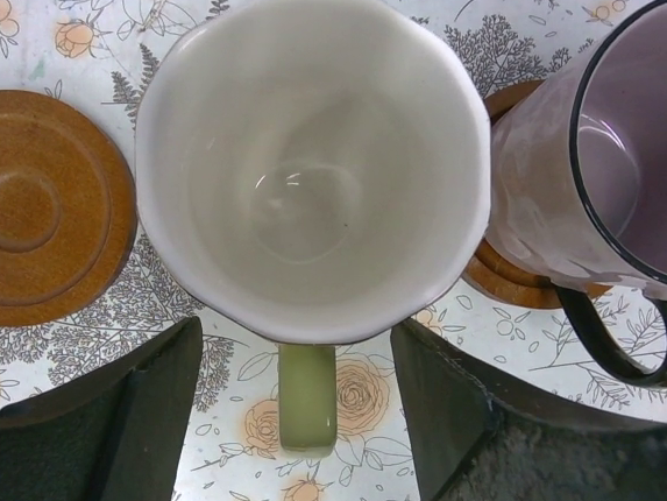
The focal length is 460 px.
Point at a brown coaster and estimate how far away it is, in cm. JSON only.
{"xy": [29, 209], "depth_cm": 21.3}
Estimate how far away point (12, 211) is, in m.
0.21
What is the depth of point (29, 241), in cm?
21.3
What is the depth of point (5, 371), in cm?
22.0
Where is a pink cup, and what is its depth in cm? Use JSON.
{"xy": [595, 182], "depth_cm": 21.2}
